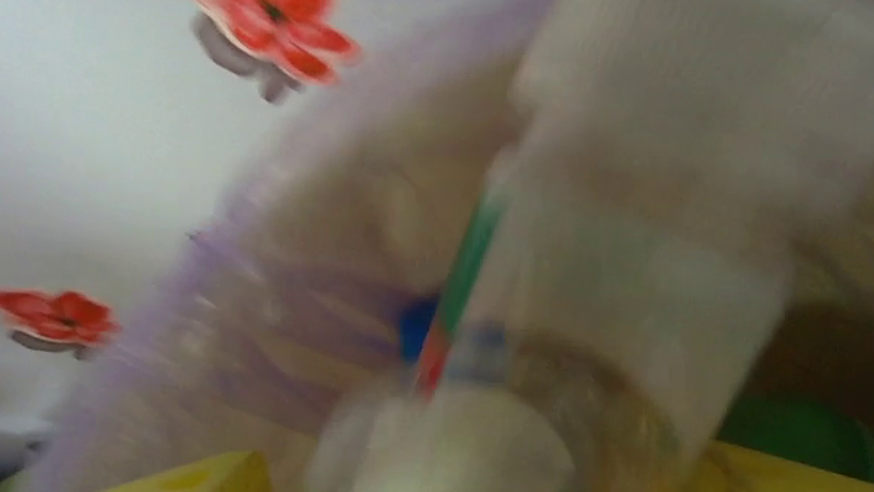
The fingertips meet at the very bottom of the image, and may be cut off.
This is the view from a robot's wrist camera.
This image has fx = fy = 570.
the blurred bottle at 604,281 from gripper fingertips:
1.5 in
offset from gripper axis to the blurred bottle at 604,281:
right 0.8 in, up 1.2 in
